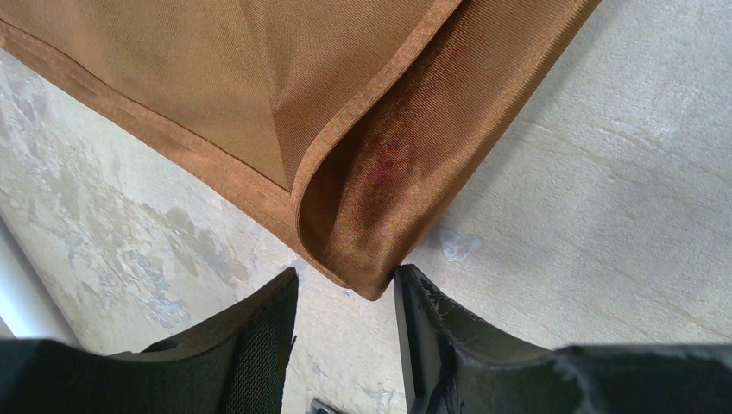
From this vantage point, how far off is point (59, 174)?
Approximately 8.8 inches.
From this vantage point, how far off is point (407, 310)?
Approximately 5.1 inches.
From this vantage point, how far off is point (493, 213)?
Approximately 5.7 inches.
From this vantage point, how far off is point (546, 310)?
Approximately 6.2 inches.
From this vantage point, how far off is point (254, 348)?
Approximately 3.5 inches.
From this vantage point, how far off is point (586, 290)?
Approximately 5.8 inches.
